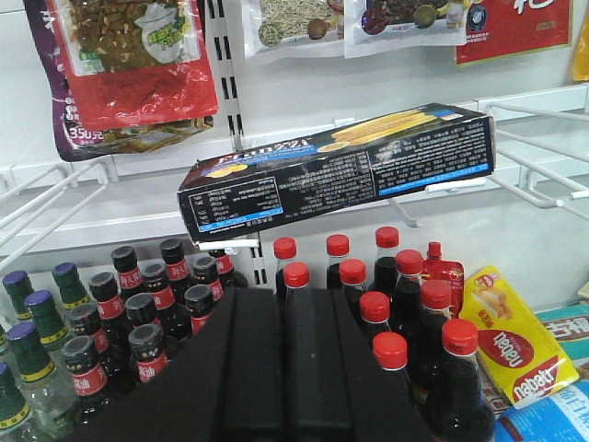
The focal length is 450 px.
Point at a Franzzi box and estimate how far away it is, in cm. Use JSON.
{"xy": [340, 170], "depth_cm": 27.3}
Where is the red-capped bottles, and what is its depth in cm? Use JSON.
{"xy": [391, 359], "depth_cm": 43.6}
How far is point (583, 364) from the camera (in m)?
0.593
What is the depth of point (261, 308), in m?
0.103
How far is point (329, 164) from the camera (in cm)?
27.3
